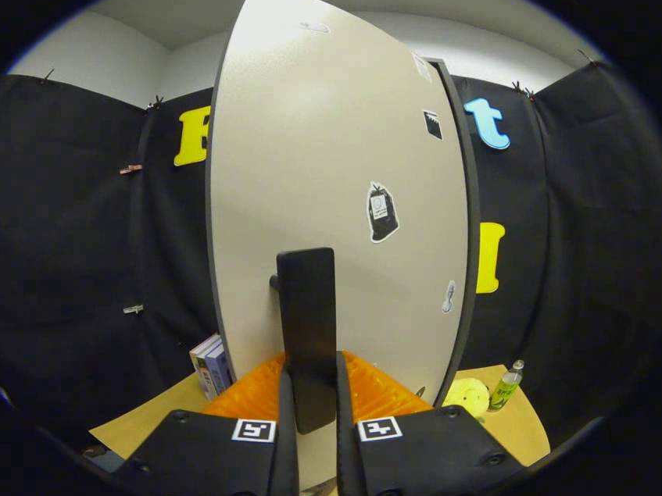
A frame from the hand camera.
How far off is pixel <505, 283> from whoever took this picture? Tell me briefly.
About 0.847 meters.
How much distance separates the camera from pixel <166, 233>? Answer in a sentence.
It's roughly 0.849 meters from the lens.
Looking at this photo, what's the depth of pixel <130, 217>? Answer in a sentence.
I'd say 0.821 meters.
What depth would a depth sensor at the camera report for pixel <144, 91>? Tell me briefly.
Around 0.789 meters.
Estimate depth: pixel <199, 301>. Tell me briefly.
0.878 meters, roughly.
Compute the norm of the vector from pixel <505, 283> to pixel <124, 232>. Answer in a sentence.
The distance is about 1.557 meters.
